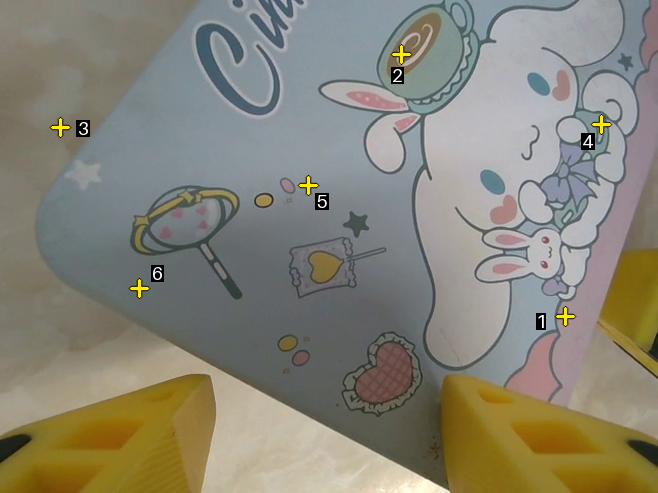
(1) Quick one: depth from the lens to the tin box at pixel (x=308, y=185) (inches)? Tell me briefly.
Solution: 3.4 inches from the camera.
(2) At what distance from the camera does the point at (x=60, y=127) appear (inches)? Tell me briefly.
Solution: Estimated at 5.7 inches.
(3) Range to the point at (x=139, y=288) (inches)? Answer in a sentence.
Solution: I'd estimate 3.0 inches.
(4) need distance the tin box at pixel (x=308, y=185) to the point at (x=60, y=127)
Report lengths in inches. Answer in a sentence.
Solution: My estimate is 4.4 inches.
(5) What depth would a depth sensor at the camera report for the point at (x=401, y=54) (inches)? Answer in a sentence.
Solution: The point at (x=401, y=54) sits about 3.8 inches away.
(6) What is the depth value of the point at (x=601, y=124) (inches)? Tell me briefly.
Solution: 4.5 inches from the camera.
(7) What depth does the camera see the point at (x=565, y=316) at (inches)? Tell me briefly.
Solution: Depth: 4.1 inches.
